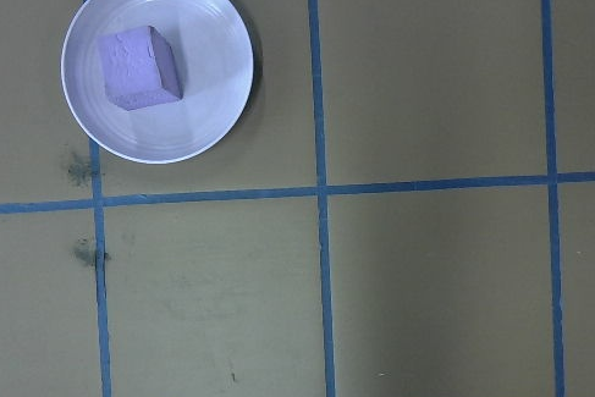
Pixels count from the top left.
1. Pushing the purple block at (137, 69) from its right side in the image, would it travel toward the edge or the middle of the photo?
the edge
2. Suppose the right arm holds the purple block at (137, 69) and the left arm holds the lavender plate at (210, 83), each across its width. Which arm has its fingers closer together, right arm or left arm?
right arm
